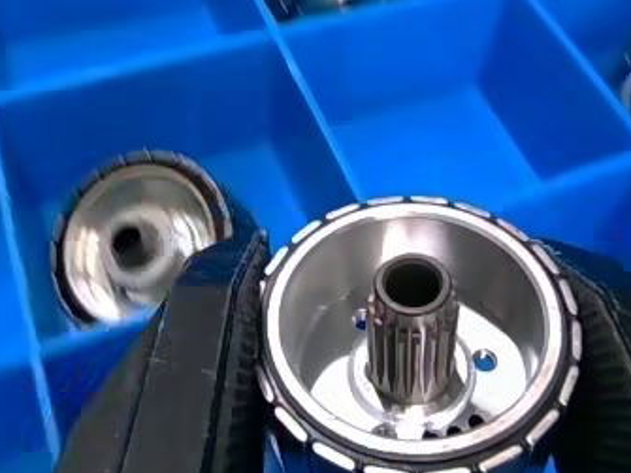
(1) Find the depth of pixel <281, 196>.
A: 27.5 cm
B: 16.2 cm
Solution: B: 16.2 cm
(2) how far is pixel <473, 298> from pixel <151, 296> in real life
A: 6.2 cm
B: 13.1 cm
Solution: A: 6.2 cm
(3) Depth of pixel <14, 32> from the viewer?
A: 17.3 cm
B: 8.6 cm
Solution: A: 17.3 cm
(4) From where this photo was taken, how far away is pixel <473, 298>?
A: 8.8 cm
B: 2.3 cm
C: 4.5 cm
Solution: A: 8.8 cm
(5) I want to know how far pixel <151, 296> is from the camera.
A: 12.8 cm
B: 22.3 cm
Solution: A: 12.8 cm
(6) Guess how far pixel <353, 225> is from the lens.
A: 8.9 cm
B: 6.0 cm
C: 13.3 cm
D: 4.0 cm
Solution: A: 8.9 cm
